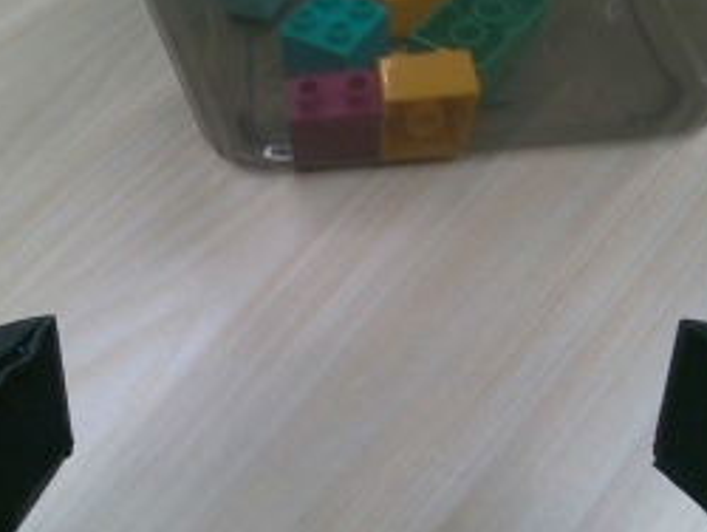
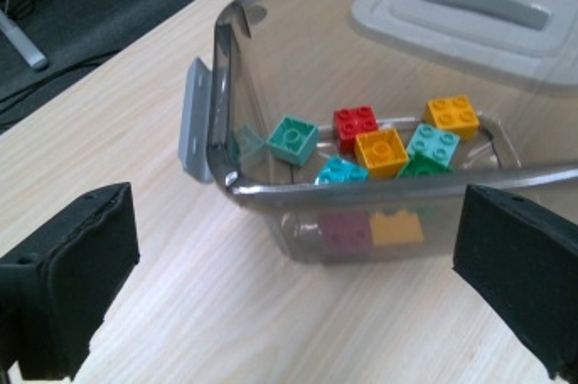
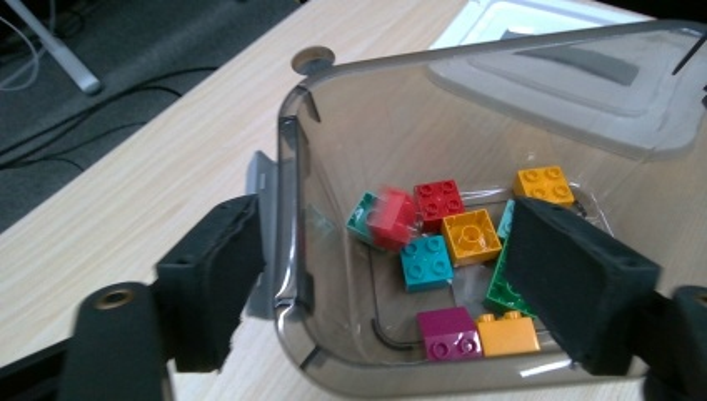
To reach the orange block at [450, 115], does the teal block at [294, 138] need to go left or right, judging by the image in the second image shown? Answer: right
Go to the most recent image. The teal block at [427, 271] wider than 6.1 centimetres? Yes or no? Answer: no
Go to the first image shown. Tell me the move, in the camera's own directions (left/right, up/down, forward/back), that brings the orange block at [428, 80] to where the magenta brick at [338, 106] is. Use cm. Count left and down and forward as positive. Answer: [2.8, 0.5, 0.9]
